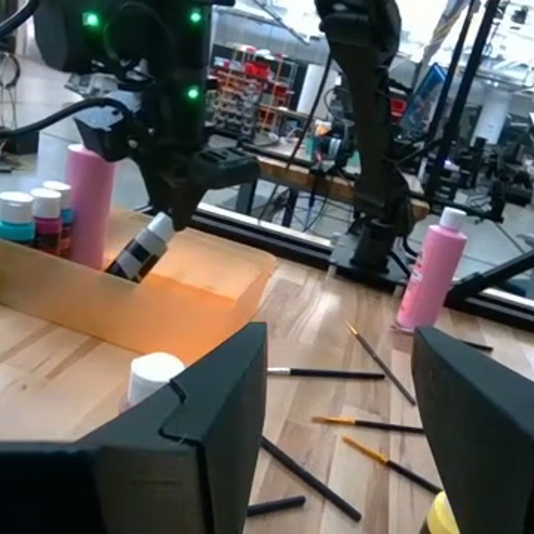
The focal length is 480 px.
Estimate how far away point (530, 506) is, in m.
0.06
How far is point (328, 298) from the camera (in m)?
0.67
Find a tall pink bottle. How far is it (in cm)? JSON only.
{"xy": [92, 200], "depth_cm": 52.2}
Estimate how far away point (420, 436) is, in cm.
42.6
